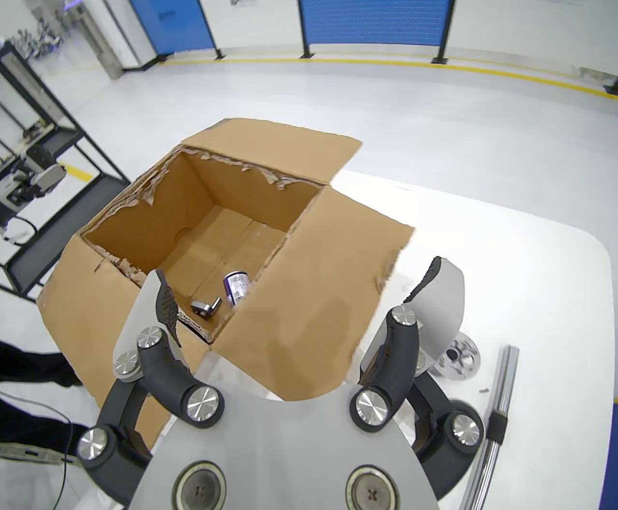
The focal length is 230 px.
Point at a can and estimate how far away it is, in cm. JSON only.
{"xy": [235, 288], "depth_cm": 36.8}
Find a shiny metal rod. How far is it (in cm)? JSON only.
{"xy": [502, 390], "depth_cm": 27.2}
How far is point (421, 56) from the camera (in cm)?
206.5
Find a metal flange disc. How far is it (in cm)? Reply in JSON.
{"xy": [458, 358], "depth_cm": 26.8}
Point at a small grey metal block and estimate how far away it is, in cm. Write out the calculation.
Location: (205, 308)
Opposite edges: (192, 311), (218, 308)
Size in pixels = √((218 - 192)² + (311 - 308)²) = 26 px
Physical size ≈ 4.4 cm
Distance from the camera = focal length · physical size / size in pixels = 230 · 4.4 / 26 = 38.9 cm
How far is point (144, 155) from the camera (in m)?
2.090
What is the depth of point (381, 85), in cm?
195.0
